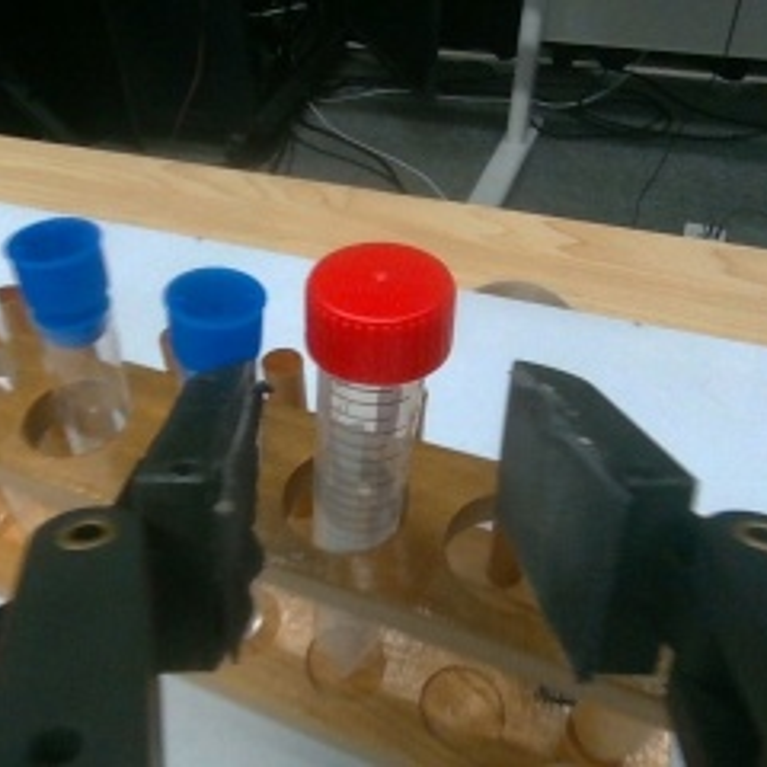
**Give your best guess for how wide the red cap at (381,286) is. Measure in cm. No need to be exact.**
2 cm

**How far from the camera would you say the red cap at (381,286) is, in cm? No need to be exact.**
10 cm

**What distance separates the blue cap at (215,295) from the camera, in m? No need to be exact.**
0.11 m

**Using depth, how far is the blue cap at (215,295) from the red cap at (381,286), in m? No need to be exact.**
0.03 m

